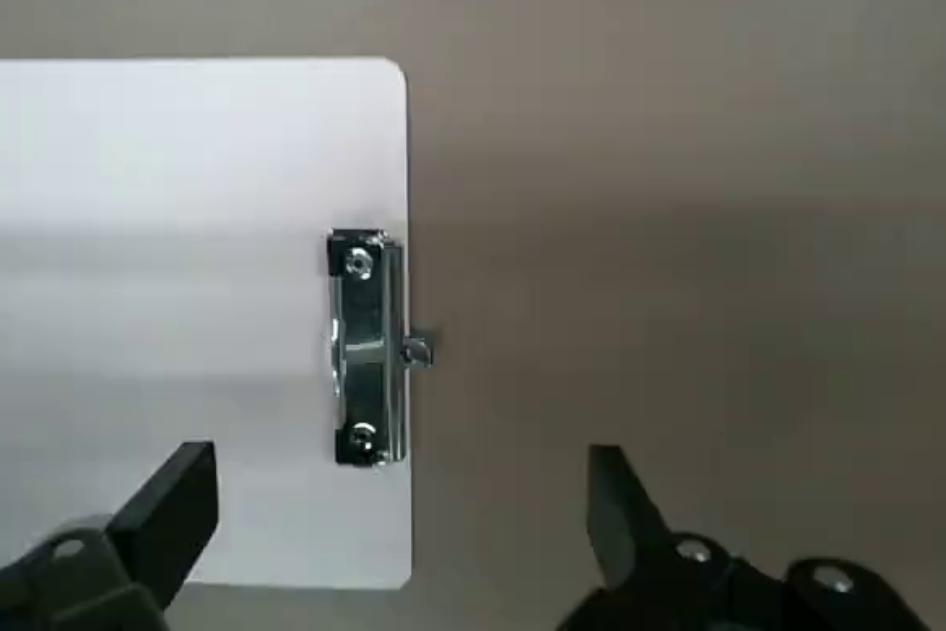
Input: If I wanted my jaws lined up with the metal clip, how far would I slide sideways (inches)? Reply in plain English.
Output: To be in line with the metal clip, the fingertips should slide 0.8 in left.
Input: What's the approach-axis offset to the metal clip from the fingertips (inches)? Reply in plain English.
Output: The approach depth from the fingertips to the metal clip is about 3.7 in.
